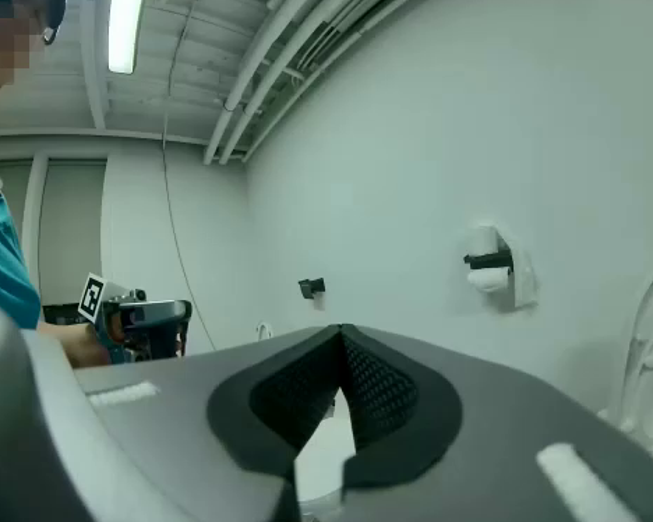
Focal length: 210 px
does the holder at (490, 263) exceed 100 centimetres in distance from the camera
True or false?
false
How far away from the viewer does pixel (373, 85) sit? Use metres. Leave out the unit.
0.911
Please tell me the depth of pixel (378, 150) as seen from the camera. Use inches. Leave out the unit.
38.3
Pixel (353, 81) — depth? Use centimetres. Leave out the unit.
99.9
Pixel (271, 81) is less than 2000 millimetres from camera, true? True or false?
true
